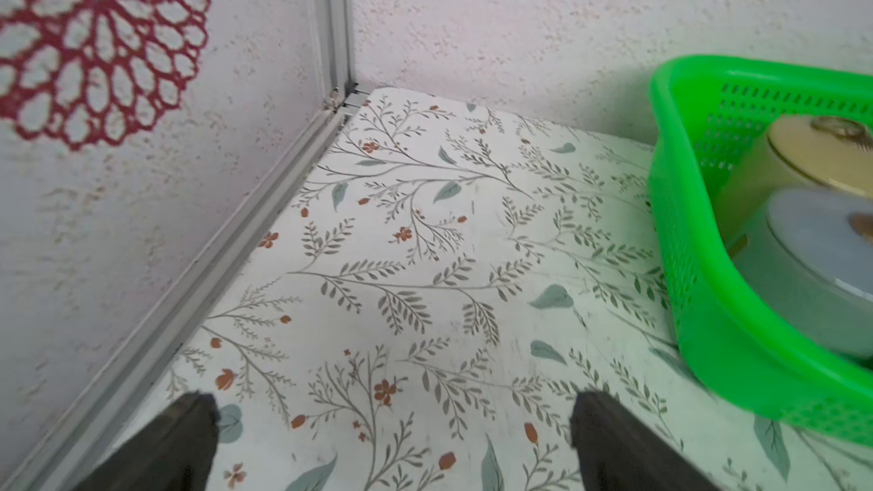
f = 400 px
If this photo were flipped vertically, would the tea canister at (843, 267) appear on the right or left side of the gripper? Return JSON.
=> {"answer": "right"}
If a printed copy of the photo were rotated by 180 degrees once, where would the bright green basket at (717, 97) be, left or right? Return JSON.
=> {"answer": "left"}
